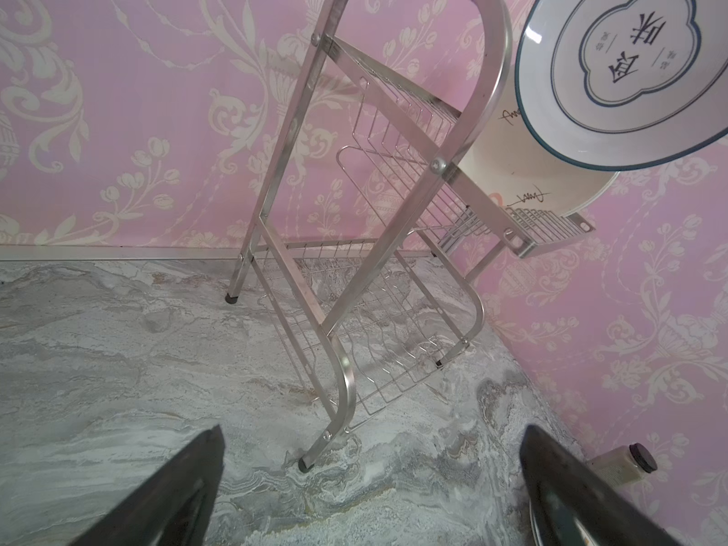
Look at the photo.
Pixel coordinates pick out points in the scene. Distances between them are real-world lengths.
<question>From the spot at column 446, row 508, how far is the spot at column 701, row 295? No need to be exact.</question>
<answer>0.60 metres</answer>
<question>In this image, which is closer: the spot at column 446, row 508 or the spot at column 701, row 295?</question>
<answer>the spot at column 446, row 508</answer>
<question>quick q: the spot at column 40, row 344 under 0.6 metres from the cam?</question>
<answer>yes</answer>
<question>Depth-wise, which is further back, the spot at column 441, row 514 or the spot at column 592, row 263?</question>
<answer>the spot at column 592, row 263</answer>
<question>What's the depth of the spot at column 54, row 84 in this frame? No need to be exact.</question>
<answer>0.29 metres</answer>
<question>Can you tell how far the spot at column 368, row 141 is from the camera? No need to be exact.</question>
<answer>0.50 metres</answer>
